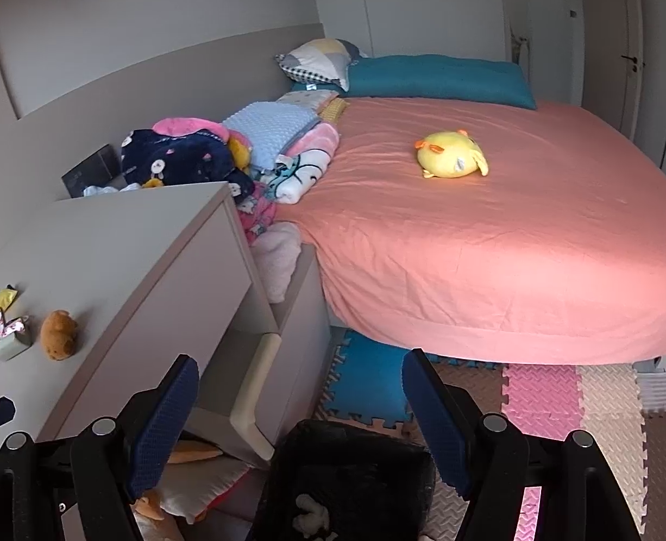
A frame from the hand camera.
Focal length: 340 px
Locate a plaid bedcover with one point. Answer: not in frame
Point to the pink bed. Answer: (x=517, y=233)
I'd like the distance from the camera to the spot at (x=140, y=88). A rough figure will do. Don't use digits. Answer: seventy-four centimetres
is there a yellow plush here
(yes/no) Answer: yes
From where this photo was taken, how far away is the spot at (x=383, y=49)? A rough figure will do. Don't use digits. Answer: two hundred thirty-four centimetres
